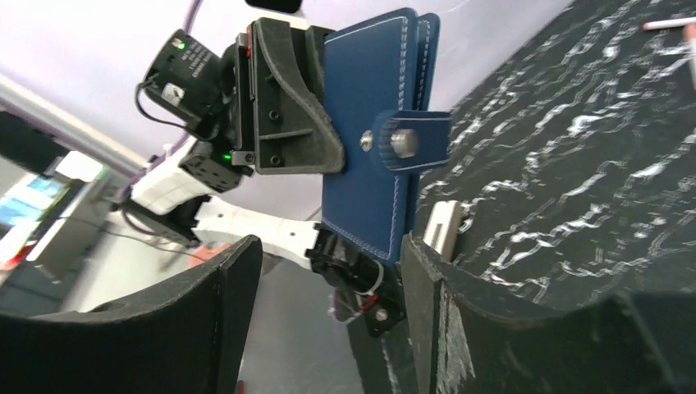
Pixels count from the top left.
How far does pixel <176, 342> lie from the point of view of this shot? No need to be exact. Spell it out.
three inches
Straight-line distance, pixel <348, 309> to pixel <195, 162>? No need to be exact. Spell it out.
fifteen inches
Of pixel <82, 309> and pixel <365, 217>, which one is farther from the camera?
pixel <82, 309>
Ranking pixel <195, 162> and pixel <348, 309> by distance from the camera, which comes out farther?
pixel <348, 309>
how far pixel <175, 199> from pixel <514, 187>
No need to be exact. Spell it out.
nineteen inches
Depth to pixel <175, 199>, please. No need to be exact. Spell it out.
twenty inches
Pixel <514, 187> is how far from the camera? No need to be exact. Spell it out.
twenty-one inches
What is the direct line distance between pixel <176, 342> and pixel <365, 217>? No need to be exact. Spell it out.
four inches
